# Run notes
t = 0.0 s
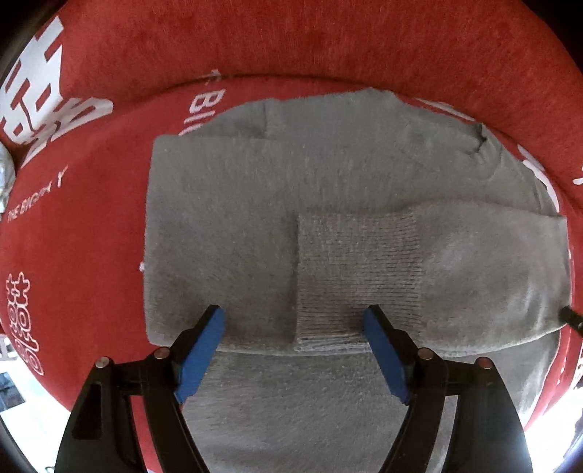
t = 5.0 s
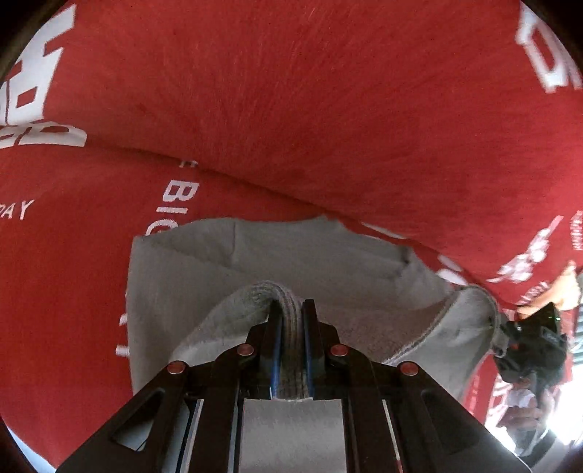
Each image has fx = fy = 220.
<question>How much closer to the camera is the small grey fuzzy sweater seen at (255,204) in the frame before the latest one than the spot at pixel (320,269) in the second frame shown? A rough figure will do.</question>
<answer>11 centimeters.</answer>
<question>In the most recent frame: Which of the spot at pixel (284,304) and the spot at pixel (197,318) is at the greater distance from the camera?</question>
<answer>The spot at pixel (197,318).</answer>
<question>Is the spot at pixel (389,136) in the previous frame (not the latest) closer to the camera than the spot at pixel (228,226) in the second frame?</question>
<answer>Yes.</answer>
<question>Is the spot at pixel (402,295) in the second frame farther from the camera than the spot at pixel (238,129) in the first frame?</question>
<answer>Yes.</answer>
